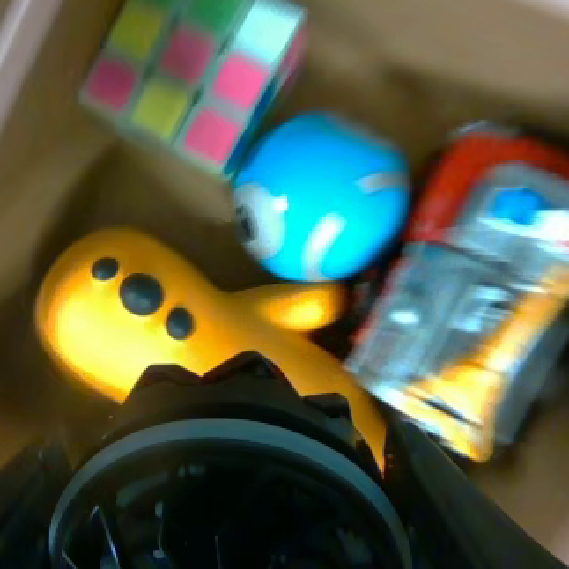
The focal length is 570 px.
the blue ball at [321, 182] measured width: 5.5 cm
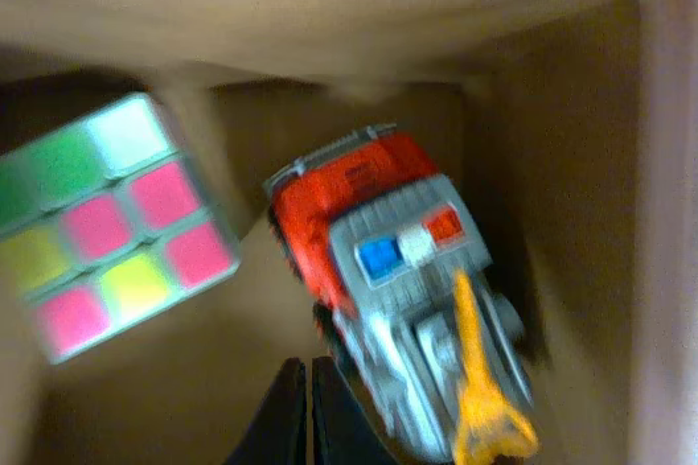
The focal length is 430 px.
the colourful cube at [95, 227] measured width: 1.6 cm
